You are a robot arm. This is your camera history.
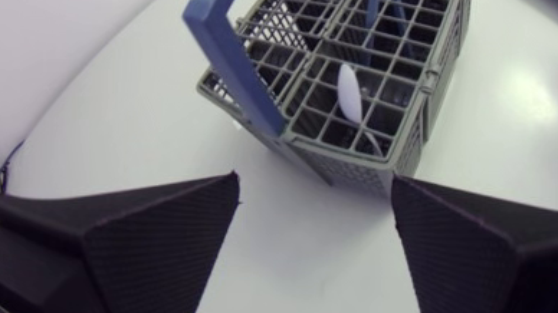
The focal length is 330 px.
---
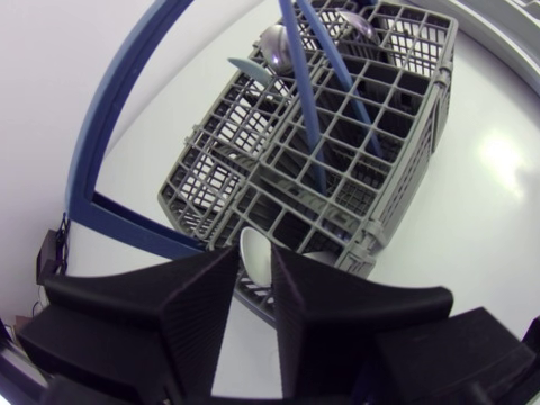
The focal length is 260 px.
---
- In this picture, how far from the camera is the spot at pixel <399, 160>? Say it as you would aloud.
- One hundred three millimetres.
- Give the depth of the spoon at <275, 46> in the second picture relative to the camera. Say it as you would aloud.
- One hundred thirty-nine millimetres.
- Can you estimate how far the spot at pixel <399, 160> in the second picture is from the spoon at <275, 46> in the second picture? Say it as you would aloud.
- One hundred three millimetres.
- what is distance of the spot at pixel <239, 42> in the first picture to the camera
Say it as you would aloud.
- One hundred thirty millimetres.
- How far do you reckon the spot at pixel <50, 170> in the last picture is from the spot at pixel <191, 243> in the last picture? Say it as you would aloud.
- Six hundred ninety-three millimetres.
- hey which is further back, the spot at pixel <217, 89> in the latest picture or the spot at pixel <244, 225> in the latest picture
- The spot at pixel <217, 89> in the latest picture.
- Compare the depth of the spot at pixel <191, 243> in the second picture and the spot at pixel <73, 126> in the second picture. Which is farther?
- The spot at pixel <73, 126> in the second picture.
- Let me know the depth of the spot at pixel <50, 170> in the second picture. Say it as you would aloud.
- Five hundred twelve millimetres.
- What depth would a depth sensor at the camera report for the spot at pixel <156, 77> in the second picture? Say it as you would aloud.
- Four hundred ninety-two millimetres.
